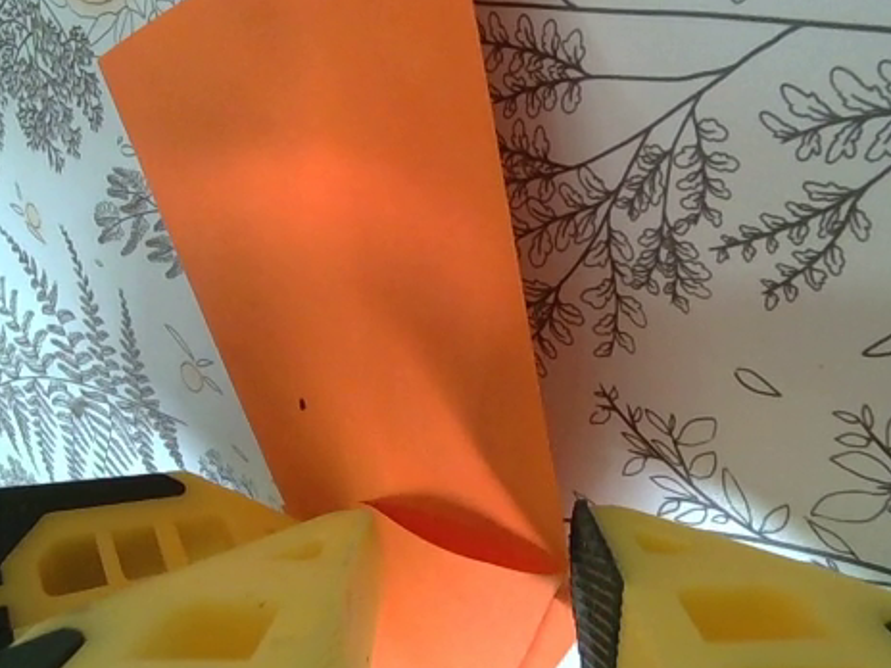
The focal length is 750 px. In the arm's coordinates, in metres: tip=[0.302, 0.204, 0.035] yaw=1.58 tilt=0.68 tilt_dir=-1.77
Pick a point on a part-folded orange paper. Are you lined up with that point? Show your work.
Part-folded orange paper: at (304, 106)
Spot straight below the gripper: (557, 471)
Error right in the image ≈ -0.050 m
Error up in the image ≈ 0.048 m
Image right, in the arm's axes = (cos(yaw), sin(yaw)) = (cos(1.58), sin(1.58)) = (-0.009, 1.000)
Image up, in the arm's axes = (-sin(yaw), cos(yaw)) = (-1.000, -0.009)
Move = error right · image right + error up · image up = -0.050 · (-0.009, 1.000) + 0.048 · (-1.000, -0.009) = (-0.048, -0.050) m
Goal = tip + move = (0.302, 0.204) + (-0.048, -0.050) = (0.254, 0.154) m
Length of the move = √((-0.048)² + (-0.050)²) = 0.069 m
Lined up (within 0.02 m)? 0.069 ≥ 0.02, so no
